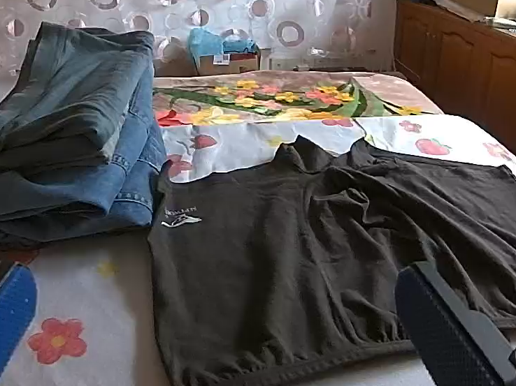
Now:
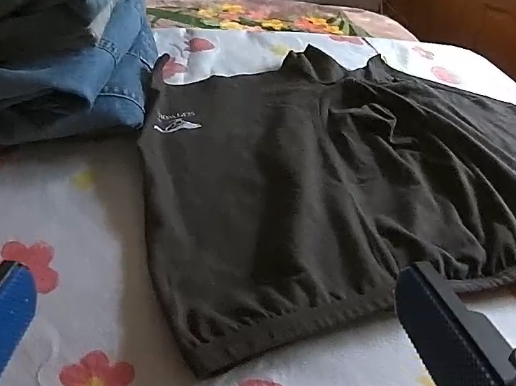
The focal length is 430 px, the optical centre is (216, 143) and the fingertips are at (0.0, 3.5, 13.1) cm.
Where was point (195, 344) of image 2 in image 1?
out of view
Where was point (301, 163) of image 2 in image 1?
[281, 249]
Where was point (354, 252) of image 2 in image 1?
[318, 322]
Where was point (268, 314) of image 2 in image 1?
[242, 371]
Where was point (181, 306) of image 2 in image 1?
[178, 365]
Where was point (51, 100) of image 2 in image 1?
[76, 207]
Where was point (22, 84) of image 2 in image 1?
[52, 197]
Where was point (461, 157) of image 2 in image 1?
[428, 231]
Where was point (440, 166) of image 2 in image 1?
[407, 241]
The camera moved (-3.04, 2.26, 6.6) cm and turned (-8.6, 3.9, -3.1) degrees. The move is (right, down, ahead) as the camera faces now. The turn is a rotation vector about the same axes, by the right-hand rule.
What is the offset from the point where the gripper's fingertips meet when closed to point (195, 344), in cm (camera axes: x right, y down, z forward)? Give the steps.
In image 1: out of view, so can't triangulate
Depth by eye ≈ 17.0 cm
Right of the camera ≈ -0.9 cm
Down from the camera ≈ 8.6 cm
Offset = (right, down, depth) - fingertips = (-0.9, 8.6, 17.0) - (0.0, 3.5, 13.1) = (-0.9, 5.1, 3.9) cm
Would closing now pinch that exact spot? no
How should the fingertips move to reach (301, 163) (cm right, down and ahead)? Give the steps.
In image 1: (281, 249)
Lens distortion: small
With the camera's turn undone = (281, 249) rotated by (8.6, -3.9, 3.1) degrees = (246, 184)
Shift in x = 246 - 301 = -55 px
Pixels from centre = 246 - 216 = 30 px
Depth = (focal length * move right - pixels from centre * move ahead) / shift = (430 * (-3.04) - 30 * 6.6) / (-55) = (-1307.2 - 198) / (-55) = -1505.2 / (-55) = 27.4 cm
Right of the camera = (x - centre x) * depth / focal length = (301 - 216) * 27.4 / 430 = 5.4 cm
Down from the camera = (y - centre y) * depth / focal length = (163 - 143) * 27.4 / 430 = 1.3 cm
Offset = (right, down, depth) - fingertips = (5.4, 1.3, 27.4) - (0.0, 3.5, 13.1) = (5.4, -2.2, 14.3) cm
Would closing now pinch that exact spot? no
